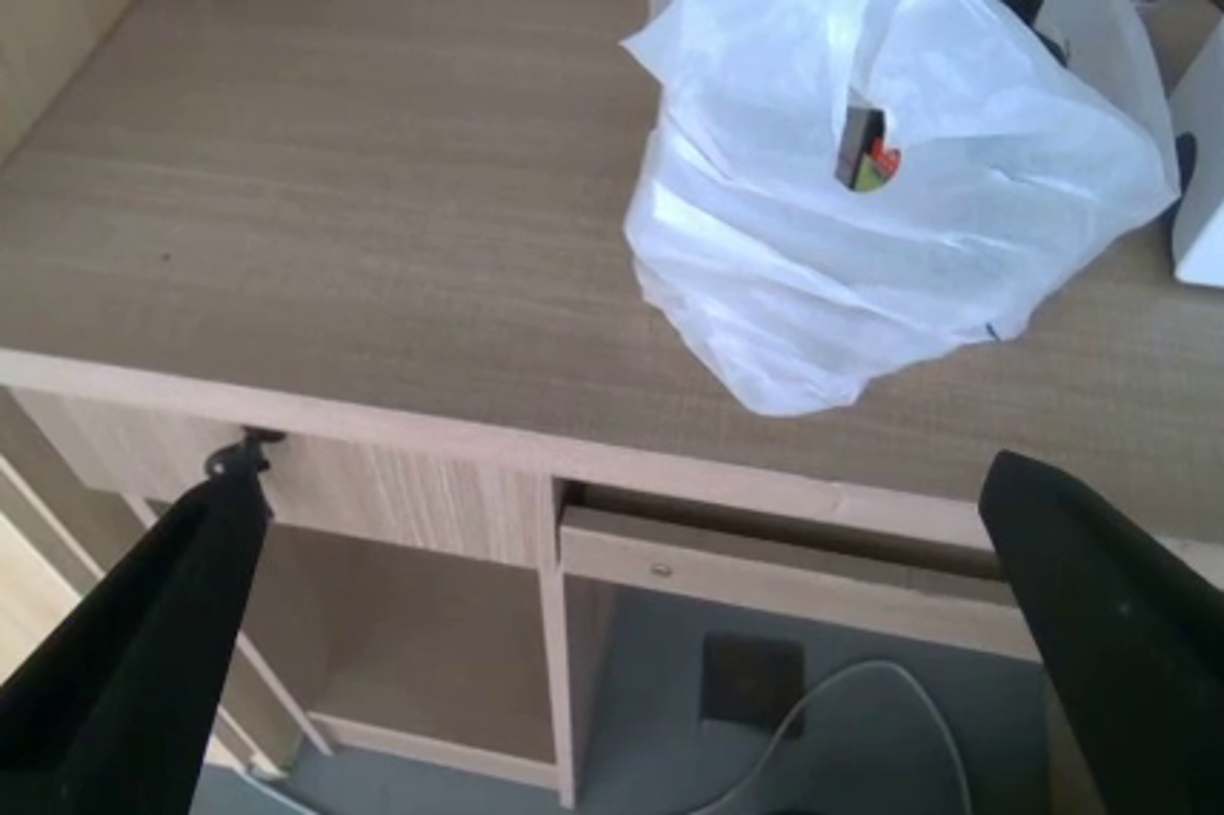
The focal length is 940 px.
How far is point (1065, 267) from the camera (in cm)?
34.5
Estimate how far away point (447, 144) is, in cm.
48.7
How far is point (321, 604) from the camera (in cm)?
93.0
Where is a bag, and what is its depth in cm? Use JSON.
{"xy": [907, 198], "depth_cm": 32.0}
